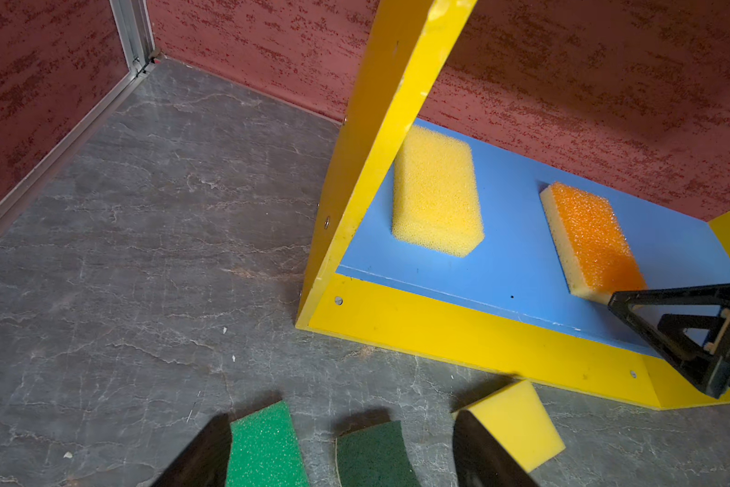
[request] The pale yellow foam sponge seen at x=435, y=220: how wide?
a) 0.155 meters b) 0.075 meters
[reply] b
